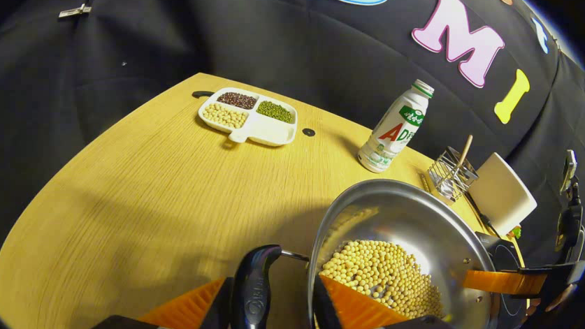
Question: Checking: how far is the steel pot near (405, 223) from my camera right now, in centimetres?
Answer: ~25.0 cm

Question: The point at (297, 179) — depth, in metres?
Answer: ~0.297 m

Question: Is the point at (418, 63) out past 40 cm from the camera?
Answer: Yes

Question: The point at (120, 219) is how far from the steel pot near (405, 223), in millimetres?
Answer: ~317 mm

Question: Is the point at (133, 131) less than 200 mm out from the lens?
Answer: No

